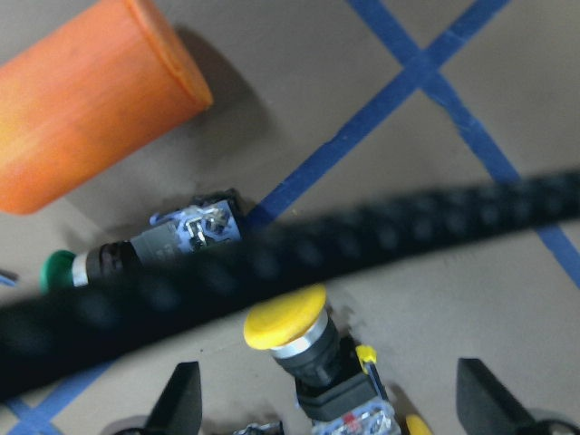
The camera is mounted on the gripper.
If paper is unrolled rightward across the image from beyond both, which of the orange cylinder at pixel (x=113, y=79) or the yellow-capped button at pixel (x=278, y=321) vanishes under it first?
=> the orange cylinder
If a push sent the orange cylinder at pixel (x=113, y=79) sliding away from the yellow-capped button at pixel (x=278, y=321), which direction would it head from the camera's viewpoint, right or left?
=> left
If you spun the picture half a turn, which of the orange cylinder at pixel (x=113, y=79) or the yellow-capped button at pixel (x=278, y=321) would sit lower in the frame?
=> the orange cylinder
